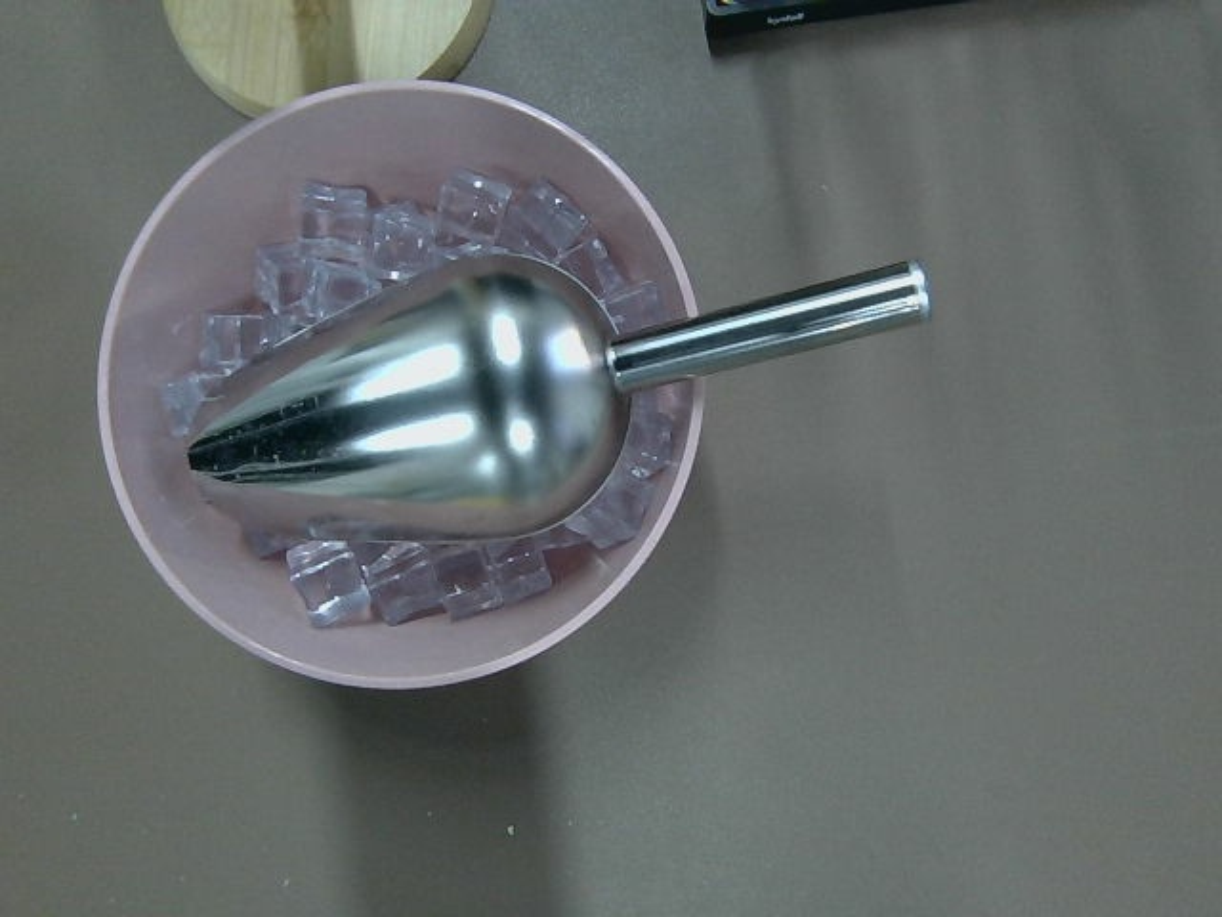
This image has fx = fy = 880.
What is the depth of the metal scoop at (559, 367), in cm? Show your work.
Physical span: about 8.0 cm
Endpoints: (559, 270), (559, 520)
Apparent span = 520 - 270 = 250 px
Depth = focal length * physical span / apparent span = 880 * 8.0 / 250 = 28.2 cm
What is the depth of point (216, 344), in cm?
32.4
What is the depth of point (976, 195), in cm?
37.9
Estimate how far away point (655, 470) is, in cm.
30.9
